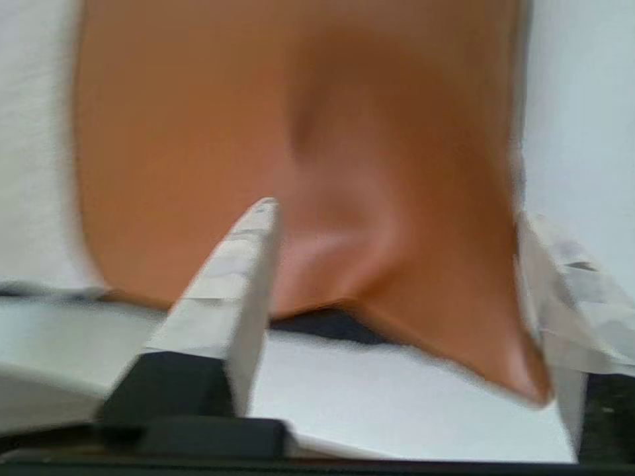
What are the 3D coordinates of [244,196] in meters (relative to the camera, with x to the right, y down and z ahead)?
(-0.028, -0.016, 0.169)

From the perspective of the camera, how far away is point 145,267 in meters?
0.197

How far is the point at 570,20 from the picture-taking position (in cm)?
21.5

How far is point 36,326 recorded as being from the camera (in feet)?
1.045

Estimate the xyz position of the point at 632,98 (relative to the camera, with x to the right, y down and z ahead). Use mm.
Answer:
(152, -67, 190)

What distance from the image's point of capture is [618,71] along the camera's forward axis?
0.646 ft

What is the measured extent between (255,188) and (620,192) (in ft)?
0.534

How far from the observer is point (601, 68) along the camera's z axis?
201 mm

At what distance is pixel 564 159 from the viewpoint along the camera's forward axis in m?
0.197

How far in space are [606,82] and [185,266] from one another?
219mm

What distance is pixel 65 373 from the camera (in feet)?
0.975

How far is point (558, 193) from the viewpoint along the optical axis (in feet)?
0.636

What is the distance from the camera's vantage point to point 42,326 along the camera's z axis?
0.316 m

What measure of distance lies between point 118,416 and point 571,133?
218 millimetres

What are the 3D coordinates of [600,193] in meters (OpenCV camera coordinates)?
(0.132, -0.021, 0.186)
